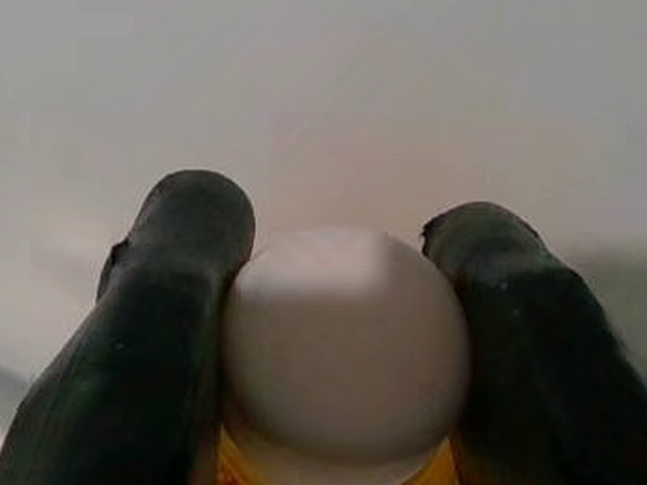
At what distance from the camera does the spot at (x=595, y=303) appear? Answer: 76 mm
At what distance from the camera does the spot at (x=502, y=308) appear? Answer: 76 mm
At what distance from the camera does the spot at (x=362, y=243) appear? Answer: 89 mm
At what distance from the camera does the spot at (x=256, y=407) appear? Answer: 77 mm
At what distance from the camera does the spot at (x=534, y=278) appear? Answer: 77 mm
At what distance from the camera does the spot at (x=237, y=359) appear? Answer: 78 mm
